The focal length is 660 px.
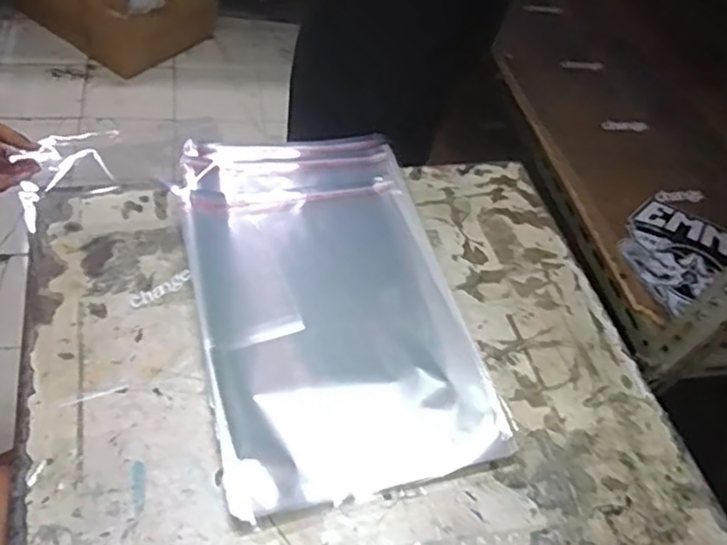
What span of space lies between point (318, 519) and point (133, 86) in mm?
1937

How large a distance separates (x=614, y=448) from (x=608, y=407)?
5.2cm

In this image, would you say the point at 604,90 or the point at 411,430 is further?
the point at 604,90

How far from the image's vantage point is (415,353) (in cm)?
75.9

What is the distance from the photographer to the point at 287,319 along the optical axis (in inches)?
30.21

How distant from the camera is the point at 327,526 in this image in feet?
2.100

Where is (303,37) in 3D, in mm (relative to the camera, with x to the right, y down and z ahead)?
(-101, -393, 1098)

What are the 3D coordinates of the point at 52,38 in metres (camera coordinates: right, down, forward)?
(-1.076, -0.810, 2.233)

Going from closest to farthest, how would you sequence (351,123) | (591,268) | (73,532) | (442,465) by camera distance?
(73,532), (442,465), (591,268), (351,123)

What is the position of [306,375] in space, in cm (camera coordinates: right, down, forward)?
(-6.4, 11.5, 73.2)

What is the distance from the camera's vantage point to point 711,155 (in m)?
1.044

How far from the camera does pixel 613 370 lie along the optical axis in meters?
0.813

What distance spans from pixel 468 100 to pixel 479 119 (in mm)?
51

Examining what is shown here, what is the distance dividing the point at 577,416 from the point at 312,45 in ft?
2.319

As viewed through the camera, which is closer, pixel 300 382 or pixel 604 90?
pixel 300 382

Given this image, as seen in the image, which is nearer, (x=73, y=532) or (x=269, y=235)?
(x=73, y=532)

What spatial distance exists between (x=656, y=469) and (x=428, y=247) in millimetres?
373

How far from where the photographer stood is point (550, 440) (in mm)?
743

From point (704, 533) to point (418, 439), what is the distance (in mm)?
308

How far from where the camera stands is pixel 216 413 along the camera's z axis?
0.682 metres

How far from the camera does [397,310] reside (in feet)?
2.611

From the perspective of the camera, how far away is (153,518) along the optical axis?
0.614 meters

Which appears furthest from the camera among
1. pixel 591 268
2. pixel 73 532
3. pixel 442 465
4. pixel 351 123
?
pixel 351 123
